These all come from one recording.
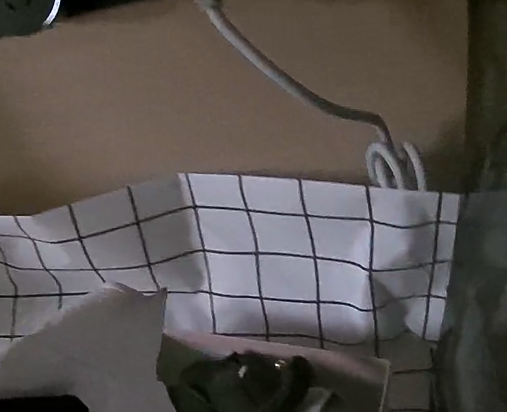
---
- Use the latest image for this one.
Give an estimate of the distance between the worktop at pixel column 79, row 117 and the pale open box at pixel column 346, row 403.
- about 275 millimeters
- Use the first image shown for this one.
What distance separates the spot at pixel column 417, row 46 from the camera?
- about 307 millimeters
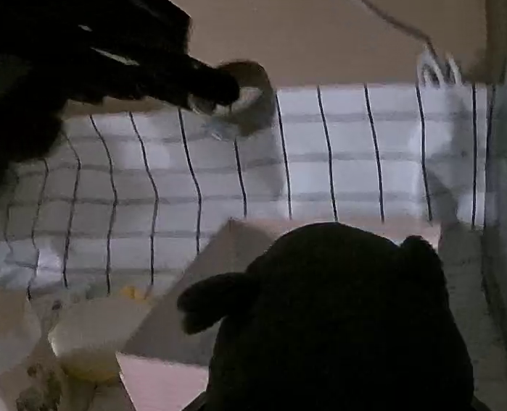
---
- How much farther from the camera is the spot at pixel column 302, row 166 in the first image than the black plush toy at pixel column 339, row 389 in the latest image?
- 269 millimeters
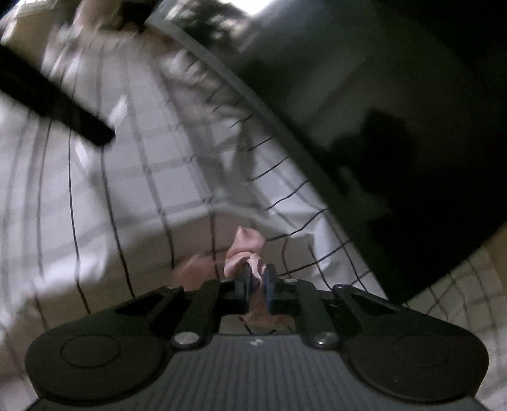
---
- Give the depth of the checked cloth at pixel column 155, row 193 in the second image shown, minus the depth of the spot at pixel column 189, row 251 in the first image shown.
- 144 millimeters
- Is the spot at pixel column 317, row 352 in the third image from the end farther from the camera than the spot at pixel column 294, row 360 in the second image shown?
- yes
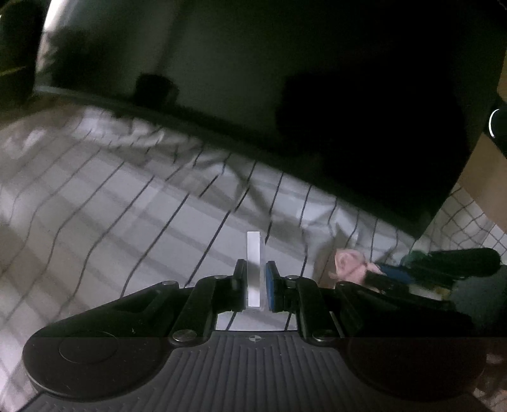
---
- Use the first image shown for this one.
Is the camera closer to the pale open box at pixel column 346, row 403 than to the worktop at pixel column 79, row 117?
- yes
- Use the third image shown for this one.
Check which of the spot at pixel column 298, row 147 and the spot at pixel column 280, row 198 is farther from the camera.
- the spot at pixel column 280, row 198
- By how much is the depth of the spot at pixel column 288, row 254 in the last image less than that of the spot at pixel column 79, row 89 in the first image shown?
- 108 millimeters
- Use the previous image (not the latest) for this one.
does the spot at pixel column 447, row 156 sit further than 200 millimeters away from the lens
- no
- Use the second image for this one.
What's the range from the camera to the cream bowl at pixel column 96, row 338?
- about 421 millimeters
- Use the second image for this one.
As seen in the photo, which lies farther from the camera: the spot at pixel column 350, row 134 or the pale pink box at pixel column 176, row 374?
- the spot at pixel column 350, row 134
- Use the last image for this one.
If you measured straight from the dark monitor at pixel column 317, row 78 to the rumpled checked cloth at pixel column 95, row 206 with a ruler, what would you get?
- about 265 millimeters
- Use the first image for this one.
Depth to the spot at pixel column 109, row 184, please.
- about 387 millimeters
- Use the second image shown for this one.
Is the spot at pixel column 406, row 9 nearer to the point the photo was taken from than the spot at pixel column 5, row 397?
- no
